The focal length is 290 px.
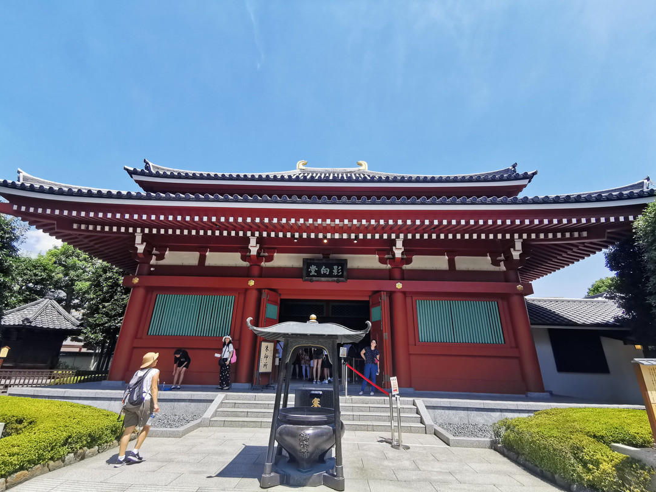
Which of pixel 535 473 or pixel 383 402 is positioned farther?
pixel 383 402

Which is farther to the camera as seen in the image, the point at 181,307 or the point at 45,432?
the point at 181,307

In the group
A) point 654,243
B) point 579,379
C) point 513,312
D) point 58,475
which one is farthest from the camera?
point 579,379

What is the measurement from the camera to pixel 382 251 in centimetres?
999

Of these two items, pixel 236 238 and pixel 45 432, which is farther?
pixel 236 238

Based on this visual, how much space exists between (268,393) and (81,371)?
31.9ft

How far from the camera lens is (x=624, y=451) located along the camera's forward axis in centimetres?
419

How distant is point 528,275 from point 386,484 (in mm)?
12466

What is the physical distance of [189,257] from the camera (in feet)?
34.6

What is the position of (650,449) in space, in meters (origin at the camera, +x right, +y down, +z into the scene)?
(4.46, 2.81, 3.99)

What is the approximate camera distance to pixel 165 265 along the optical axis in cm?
1044

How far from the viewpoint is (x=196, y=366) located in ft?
30.7

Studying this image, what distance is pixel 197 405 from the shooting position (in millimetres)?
7517

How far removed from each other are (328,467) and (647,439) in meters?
4.78

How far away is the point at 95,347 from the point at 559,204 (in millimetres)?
25399

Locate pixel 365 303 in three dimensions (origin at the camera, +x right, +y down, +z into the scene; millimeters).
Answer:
(2163, 3309, 16533)

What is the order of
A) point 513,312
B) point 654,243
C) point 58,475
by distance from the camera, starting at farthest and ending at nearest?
1. point 513,312
2. point 654,243
3. point 58,475

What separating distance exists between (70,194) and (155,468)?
735 centimetres

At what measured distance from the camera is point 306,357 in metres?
13.8

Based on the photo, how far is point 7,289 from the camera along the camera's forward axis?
41.3 ft

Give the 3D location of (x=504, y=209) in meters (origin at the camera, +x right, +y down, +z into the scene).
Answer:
(4.81, -1.00, 7.88)

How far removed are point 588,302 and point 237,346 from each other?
1761 cm

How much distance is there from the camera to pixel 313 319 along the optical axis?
513 cm
